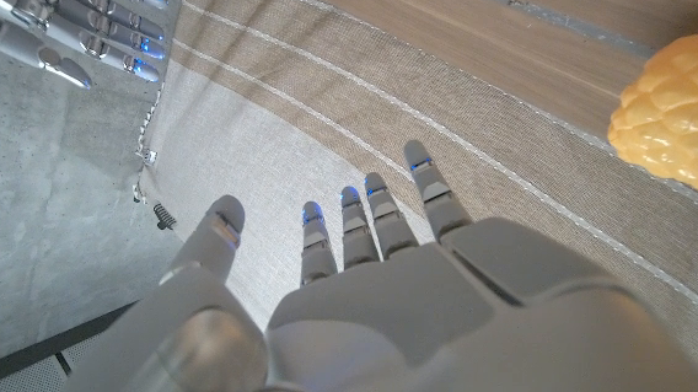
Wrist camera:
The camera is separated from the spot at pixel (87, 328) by 120 cm.
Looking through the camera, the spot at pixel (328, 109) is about 67 cm away.
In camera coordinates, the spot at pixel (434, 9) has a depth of 38 cm.
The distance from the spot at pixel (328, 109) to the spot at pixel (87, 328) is 151 cm.
